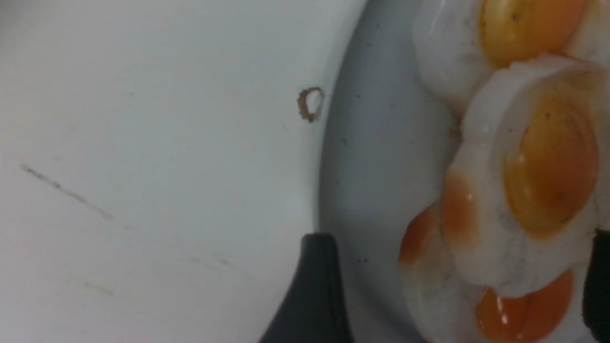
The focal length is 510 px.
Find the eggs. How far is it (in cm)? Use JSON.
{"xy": [525, 174], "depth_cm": 13.4}
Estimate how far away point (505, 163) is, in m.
0.133
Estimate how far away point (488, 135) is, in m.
0.132
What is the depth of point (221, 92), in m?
0.125
